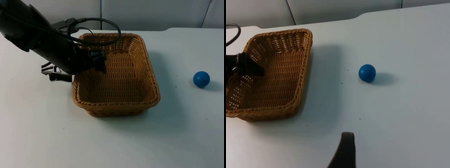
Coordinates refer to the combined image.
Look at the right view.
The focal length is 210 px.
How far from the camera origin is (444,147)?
0.395m

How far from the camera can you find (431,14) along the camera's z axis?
679 millimetres

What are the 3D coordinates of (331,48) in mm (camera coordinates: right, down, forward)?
(-18, -128, 657)

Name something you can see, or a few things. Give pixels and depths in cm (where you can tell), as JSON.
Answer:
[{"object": "basket", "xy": [301, 63]}, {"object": "ball", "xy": [367, 72], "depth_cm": 50.9}]

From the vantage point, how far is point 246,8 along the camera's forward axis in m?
0.811

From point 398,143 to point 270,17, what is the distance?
26.70 inches

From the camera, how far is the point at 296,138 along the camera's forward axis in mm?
464

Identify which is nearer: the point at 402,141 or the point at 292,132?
the point at 402,141

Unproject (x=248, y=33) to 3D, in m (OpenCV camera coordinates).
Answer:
(-0.329, -0.211, 0.800)

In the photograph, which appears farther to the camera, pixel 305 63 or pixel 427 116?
pixel 305 63

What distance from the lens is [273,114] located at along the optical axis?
0.465 metres

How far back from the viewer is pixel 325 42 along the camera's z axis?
683mm

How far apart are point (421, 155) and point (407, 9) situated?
20.50 inches

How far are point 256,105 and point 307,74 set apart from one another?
15.5 centimetres

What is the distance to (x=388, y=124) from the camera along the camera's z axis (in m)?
0.448

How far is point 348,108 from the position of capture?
49.3 cm

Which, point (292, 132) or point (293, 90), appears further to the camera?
point (293, 90)

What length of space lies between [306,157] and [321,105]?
129 millimetres
